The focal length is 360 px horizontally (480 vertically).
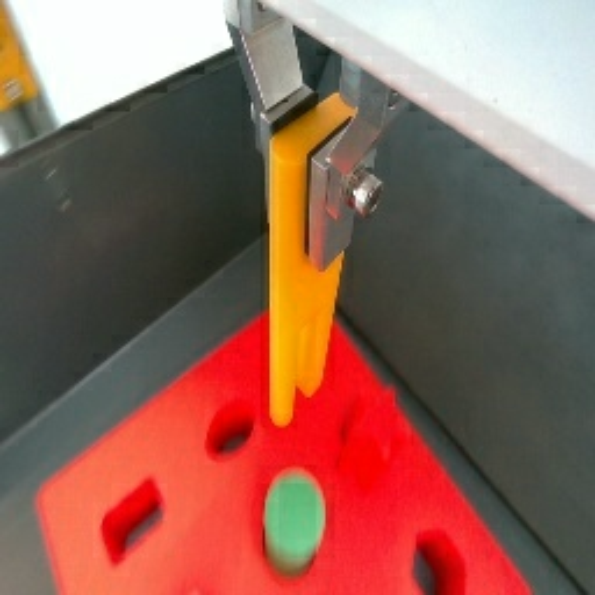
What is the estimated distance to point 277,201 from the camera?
0.129 meters

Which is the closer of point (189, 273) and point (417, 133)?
point (417, 133)

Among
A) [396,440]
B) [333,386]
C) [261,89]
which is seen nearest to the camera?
[261,89]

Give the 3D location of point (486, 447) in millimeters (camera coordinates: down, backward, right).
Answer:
(94, -299, 163)

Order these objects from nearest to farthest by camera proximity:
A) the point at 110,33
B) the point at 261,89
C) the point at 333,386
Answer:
the point at 261,89 < the point at 333,386 < the point at 110,33

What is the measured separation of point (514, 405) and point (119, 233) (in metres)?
0.340

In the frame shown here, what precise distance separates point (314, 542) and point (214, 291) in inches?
9.18

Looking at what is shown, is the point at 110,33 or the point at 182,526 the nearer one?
the point at 182,526

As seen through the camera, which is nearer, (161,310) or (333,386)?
(333,386)

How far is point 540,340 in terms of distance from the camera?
280mm

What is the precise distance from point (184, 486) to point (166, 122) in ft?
0.694

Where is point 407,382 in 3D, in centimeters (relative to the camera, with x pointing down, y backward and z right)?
(5.9, -33.5, 10.9)

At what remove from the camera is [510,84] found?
6.1 cm

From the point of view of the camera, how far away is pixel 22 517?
0.272 m

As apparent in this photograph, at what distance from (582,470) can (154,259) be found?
368 mm

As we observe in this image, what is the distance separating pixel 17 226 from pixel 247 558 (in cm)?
23.0

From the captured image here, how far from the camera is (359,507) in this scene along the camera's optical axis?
0.794 feet

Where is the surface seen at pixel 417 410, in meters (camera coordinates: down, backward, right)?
(0.077, -0.329, 0.115)

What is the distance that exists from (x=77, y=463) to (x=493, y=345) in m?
0.321

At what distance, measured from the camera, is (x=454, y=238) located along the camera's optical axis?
312 millimetres

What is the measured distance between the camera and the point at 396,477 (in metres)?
0.252

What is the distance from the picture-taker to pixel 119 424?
30.8cm

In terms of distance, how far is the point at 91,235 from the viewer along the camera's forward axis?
28.7 cm
